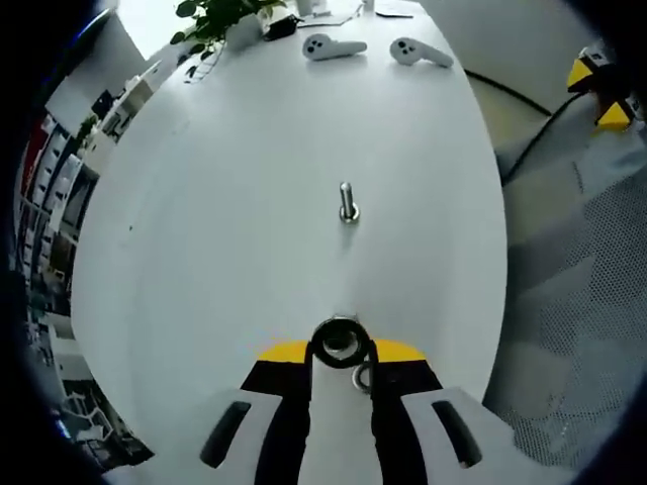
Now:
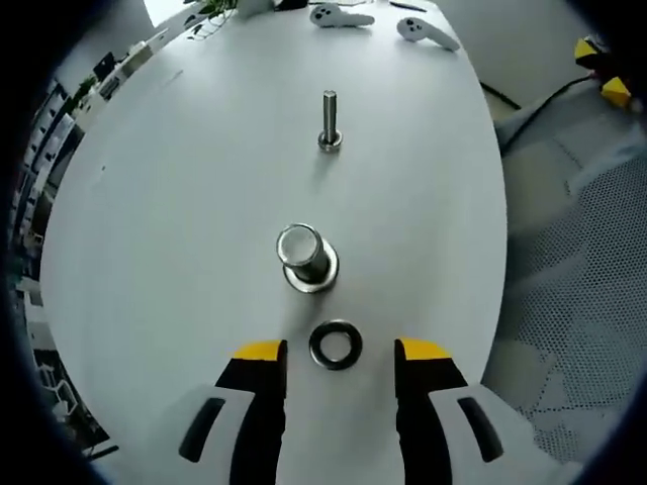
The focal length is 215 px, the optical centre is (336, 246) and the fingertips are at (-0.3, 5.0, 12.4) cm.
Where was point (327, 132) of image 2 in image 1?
[345, 208]
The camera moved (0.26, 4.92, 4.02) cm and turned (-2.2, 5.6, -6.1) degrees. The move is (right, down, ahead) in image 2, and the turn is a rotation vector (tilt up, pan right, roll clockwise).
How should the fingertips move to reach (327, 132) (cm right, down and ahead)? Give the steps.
Same point in image 1: (345, 208)
Lens distortion: too large to triangulate
Estimated depth ≈ 15.0 cm
Right of the camera ≈ -0.8 cm
Down from the camera ≈ -8.8 cm
Offset = (right, down, depth) - fingertips = (-0.8, -8.8, 15.0) - (-0.3, 5.0, 12.4) = (-0.5, -13.8, 2.6) cm
Would the fingertips close on that exact spot? no
